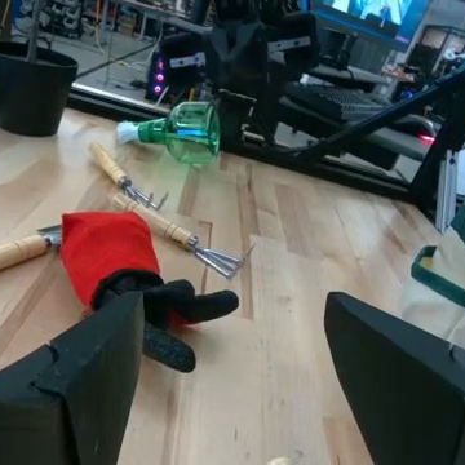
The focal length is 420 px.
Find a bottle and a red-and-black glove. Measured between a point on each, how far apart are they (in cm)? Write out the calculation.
Bottle: pixel (187, 131), depth ~ 56.6 cm
Red-and-black glove: pixel (107, 252), depth ~ 30.0 cm
Offset in the image plane ~ 16.2 cm
Depth offset = 56.6 - 30.0 = 26.6 cm
Total distance = sqrt(offset in the image plane**2 + depth offset**2) = sqrt(16.2**2 + 26.6**2) = 31.1 cm
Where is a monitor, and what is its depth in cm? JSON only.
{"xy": [382, 25], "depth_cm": 111.4}
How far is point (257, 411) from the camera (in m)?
0.26
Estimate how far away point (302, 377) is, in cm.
29.3
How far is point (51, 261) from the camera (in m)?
0.33
